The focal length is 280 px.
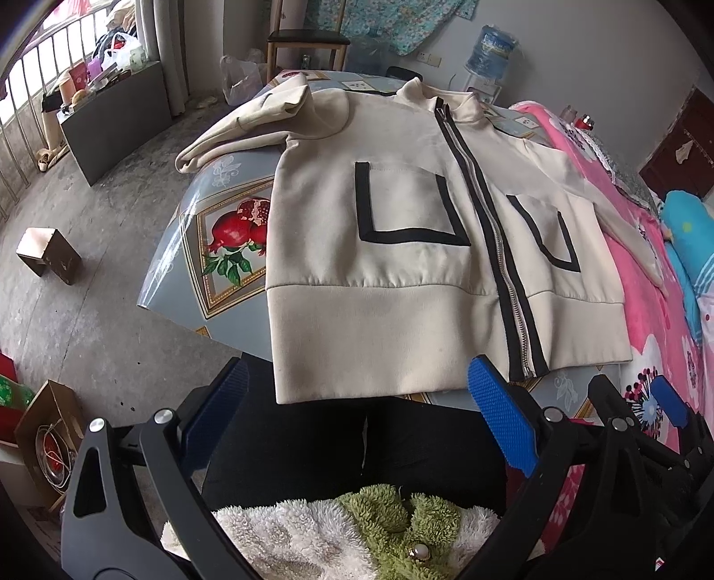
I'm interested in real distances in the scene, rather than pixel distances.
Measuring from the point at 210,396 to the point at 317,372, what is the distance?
12.8 cm

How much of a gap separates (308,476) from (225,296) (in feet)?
0.616

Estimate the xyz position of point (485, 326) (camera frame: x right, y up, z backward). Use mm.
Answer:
(117, -39, -233)

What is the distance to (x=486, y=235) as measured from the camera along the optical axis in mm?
293

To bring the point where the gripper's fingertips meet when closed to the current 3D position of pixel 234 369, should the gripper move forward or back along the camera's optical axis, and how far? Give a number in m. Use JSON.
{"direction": "back", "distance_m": 0.036}

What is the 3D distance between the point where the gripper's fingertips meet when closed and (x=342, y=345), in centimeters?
8.0

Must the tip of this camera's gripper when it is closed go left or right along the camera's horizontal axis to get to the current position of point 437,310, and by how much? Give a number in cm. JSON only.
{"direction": "right", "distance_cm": 6.5}

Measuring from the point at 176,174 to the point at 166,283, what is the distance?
3.224 feet

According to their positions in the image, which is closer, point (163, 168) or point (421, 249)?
point (421, 249)

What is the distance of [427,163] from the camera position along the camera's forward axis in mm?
345

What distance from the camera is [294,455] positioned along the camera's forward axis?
0.742ft

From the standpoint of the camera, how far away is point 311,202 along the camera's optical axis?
270 millimetres

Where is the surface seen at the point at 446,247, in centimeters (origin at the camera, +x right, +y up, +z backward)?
(8.6, 3.7, -25.9)

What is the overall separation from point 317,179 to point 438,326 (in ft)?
0.669

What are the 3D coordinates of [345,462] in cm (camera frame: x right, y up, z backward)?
(-1.5, -18.5, -24.2)

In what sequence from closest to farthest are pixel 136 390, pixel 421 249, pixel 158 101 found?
pixel 421 249
pixel 136 390
pixel 158 101

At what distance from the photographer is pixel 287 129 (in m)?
0.301

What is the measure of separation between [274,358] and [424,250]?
6.45 inches

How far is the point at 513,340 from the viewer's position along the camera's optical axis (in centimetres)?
22.9

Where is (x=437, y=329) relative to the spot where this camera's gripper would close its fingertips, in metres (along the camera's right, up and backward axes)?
(0.064, -0.002, -0.084)

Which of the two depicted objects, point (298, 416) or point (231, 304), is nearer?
point (231, 304)

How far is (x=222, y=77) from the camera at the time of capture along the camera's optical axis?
1052mm

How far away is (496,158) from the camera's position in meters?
0.412

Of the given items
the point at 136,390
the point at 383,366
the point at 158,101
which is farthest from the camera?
the point at 158,101

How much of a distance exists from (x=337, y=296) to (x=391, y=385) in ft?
0.272

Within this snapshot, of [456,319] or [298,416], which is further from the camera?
[298,416]

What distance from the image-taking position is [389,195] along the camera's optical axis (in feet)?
0.971
